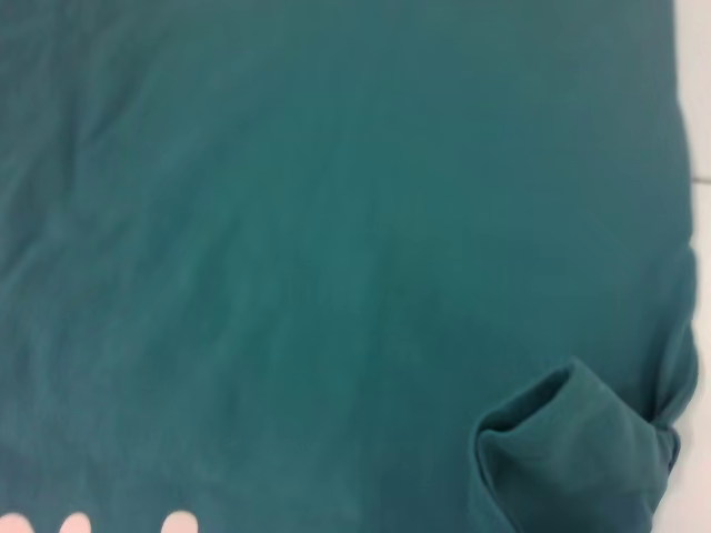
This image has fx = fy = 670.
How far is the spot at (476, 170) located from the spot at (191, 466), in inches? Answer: 6.7
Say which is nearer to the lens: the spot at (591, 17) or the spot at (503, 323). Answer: spot at (503, 323)
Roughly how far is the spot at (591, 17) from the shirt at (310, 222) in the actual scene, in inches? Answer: 7.1
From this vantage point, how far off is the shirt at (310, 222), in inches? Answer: 11.3
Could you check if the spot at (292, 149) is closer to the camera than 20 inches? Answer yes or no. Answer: Yes.
